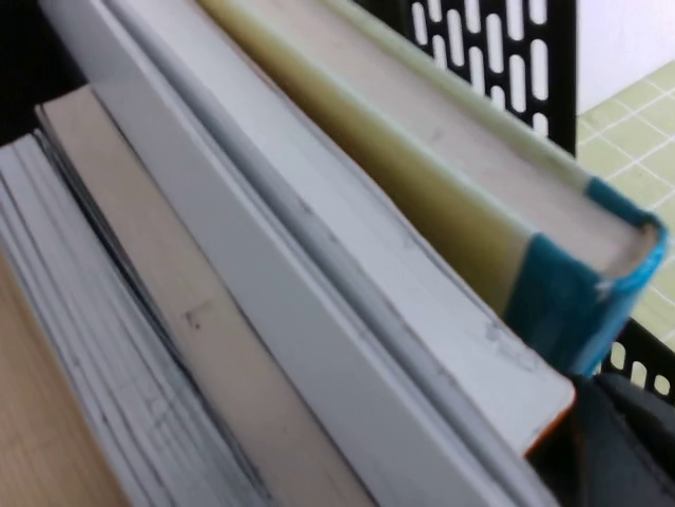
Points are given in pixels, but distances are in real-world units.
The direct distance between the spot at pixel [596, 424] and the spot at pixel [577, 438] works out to 0.4 centimetres.
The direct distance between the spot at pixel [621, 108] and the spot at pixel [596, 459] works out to 57.6 centimetres.
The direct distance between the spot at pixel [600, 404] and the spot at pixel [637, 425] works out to 0.6 centimetres.
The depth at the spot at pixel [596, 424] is 9.3 centimetres.
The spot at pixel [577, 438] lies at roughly 9.2 centimetres from the camera.
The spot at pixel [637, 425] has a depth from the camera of 9.4 centimetres.
